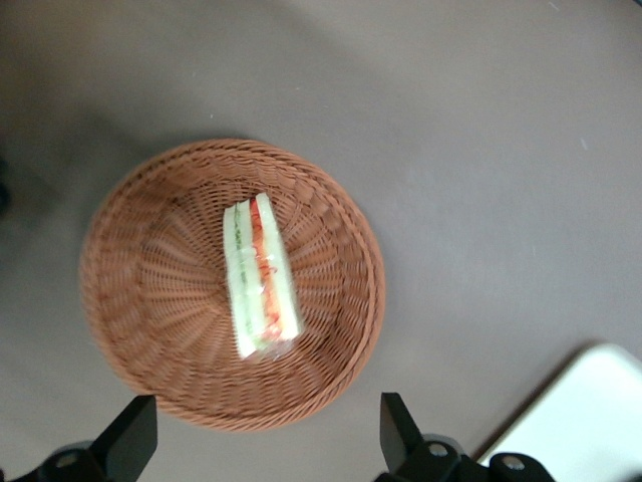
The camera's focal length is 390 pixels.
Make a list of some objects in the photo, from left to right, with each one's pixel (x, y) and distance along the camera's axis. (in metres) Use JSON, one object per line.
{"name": "brown wicker basket", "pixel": [152, 268], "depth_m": 0.411}
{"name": "wrapped sandwich", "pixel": [266, 319], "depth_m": 0.307}

